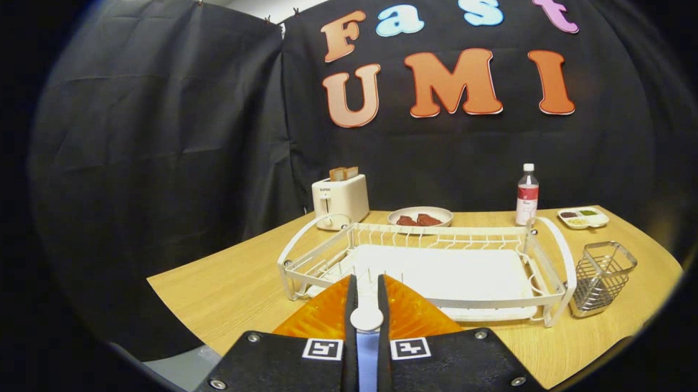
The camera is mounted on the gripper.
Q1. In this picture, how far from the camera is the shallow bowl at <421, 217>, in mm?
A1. Its depth is about 711 mm.

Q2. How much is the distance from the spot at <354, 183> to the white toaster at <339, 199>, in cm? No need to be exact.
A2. Just about 9 cm.

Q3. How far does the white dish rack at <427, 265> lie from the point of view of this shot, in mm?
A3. 414 mm, roughly.

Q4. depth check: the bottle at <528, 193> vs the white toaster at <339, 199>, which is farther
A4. Looks like the white toaster.

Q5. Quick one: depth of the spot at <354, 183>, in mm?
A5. The camera is 738 mm from the spot at <354, 183>.

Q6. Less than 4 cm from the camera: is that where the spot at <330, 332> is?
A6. No

